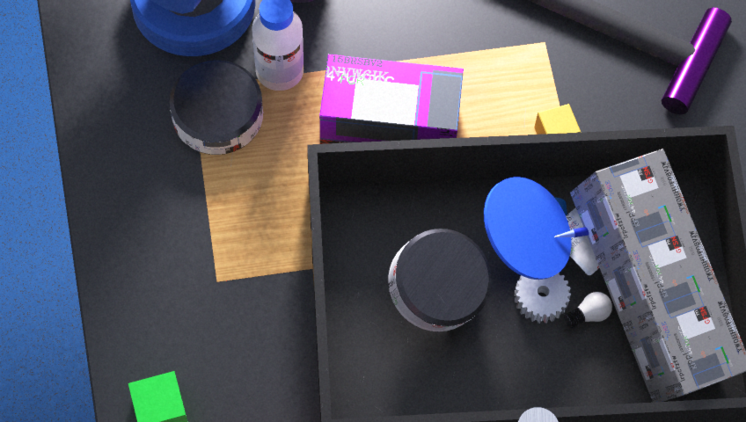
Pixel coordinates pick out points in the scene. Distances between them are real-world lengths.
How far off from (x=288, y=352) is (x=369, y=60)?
274 millimetres

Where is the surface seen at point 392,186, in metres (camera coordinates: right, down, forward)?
(0.018, -0.022, 1.490)

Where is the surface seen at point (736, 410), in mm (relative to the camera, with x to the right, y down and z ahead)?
(301, 165, 1340)

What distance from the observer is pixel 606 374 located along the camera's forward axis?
4.655 ft

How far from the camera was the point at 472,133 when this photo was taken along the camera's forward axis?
1.52 meters

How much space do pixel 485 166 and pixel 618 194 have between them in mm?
154

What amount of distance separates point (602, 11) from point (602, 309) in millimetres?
305

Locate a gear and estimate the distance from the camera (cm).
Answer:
(539,303), 142.7 cm

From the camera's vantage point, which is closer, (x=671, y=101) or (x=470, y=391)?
(x=470, y=391)

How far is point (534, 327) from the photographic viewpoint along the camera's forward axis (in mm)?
1436

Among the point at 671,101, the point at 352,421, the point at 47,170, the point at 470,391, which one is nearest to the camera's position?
the point at 352,421

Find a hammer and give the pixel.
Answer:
(656, 43)

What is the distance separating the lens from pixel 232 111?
1.48 m

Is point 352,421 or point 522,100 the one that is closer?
point 352,421

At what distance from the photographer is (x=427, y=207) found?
4.862ft

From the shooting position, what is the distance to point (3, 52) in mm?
2498

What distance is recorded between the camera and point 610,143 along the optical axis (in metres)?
1.44

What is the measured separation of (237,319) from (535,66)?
1.242ft

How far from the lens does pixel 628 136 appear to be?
4.710 feet
